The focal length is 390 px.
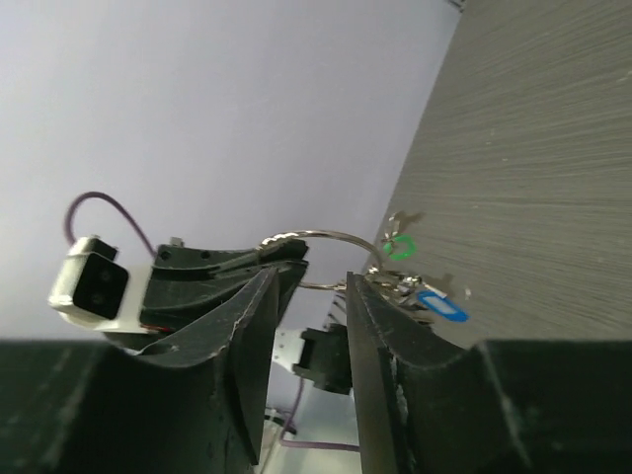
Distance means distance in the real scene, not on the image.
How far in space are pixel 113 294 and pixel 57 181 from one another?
1.721 ft

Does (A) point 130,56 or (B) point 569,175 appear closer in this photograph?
(B) point 569,175

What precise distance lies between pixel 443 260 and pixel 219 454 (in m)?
0.531

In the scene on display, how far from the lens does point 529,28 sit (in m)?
0.566

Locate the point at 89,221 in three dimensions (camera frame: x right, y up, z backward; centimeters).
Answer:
(-41.9, 2.8, -70.5)

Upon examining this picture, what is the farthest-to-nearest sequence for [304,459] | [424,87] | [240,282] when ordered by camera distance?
[424,87] > [304,459] > [240,282]

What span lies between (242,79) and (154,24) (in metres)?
0.176

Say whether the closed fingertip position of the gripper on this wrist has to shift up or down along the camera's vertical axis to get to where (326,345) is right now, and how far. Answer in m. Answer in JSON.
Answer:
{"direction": "down", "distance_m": 0.123}

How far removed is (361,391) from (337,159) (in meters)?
0.732

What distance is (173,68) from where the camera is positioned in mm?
704

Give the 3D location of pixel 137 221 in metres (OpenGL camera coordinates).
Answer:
(-0.337, 0.028, -0.723)

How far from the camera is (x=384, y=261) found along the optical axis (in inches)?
28.65

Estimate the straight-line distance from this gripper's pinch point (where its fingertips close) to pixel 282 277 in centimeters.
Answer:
9.7

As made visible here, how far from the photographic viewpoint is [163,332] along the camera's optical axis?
0.276m

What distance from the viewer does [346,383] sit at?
1.610ft

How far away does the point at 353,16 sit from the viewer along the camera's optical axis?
0.778 metres

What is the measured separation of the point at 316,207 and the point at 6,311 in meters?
0.601

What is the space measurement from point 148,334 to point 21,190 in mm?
573

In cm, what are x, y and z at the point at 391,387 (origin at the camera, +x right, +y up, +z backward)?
(1.3, -2.7, -6.8)

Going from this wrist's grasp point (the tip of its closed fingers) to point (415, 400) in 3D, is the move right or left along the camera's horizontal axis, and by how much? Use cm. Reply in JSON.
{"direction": "right", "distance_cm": 1.6}

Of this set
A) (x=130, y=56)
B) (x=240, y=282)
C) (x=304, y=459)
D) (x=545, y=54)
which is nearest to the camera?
(x=240, y=282)

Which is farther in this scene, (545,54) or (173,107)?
(173,107)

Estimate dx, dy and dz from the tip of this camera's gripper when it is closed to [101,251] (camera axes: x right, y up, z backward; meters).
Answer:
(-0.159, 0.007, -0.137)

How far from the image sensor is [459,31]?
770 mm

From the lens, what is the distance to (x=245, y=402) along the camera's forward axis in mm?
91

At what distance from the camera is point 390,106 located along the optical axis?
824 millimetres

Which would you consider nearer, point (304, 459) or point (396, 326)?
point (396, 326)
